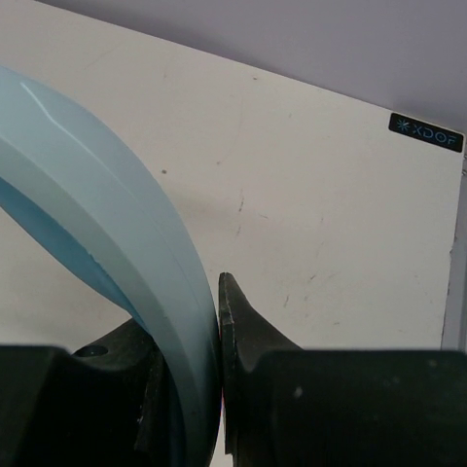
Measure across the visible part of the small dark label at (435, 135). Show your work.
True span ≈ 11.1 cm
Endpoints: (390, 121), (463, 144)
Span in pixels = √((463 − 390)² + (144 − 121)²) = 77 px
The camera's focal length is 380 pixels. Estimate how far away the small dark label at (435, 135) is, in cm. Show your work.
Distance from the camera = focal length × true span ÷ span in pixels = 380 × 11.1 ÷ 77 = 54.8 cm
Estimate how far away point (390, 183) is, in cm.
51.9
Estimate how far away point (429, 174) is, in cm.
52.8
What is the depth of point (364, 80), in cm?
54.1
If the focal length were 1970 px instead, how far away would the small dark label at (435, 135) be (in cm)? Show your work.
Distance from the camera = focal length × true span ÷ span in pixels = 1970 × 11.1 ÷ 77 = 284.0 cm
